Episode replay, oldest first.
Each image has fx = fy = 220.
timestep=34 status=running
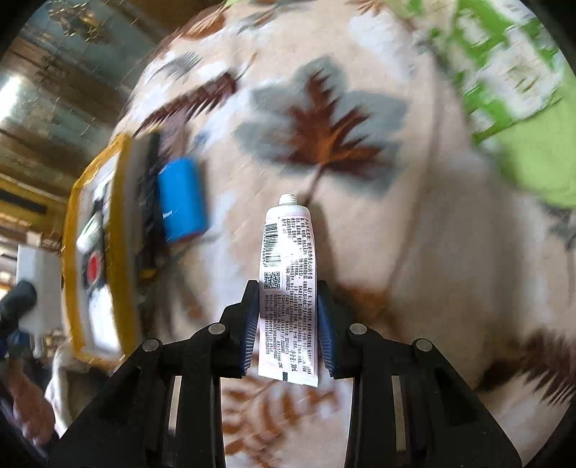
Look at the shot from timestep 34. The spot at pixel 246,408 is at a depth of 12.2 centimetres.
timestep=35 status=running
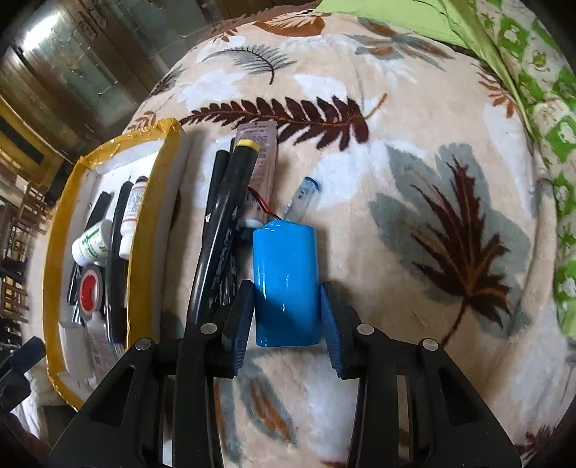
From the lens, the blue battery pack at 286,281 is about 11.1 centimetres away.
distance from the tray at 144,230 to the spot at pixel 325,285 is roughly 12.6 centimetres
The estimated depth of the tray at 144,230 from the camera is 13.4 centimetres.
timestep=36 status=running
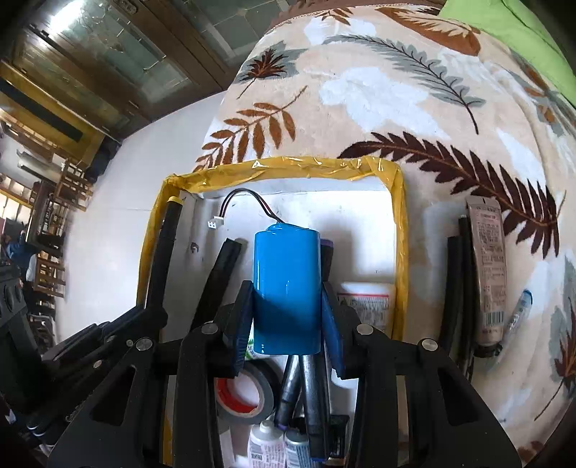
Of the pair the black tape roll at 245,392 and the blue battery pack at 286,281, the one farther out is the black tape roll.
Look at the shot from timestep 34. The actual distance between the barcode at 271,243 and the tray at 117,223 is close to 18.7 centimetres.
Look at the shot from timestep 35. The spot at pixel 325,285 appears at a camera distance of 11.2 centimetres.
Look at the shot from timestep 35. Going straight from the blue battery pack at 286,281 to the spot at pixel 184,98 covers 28.7 centimetres.
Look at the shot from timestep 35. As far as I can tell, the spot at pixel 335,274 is 12.6 centimetres from the camera.
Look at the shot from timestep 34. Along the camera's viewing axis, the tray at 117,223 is 18.9 centimetres out.
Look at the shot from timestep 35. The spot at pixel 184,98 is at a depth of 24.2 centimetres.
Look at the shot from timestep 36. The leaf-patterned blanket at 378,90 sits 16.8 centimetres from the camera.
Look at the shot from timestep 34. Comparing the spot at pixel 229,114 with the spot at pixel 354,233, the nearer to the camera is the spot at pixel 354,233.
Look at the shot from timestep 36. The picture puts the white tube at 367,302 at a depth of 10.6 centimetres.
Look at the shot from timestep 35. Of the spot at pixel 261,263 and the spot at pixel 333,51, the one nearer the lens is the spot at pixel 261,263.
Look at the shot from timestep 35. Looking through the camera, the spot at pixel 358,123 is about 15.5 centimetres away.
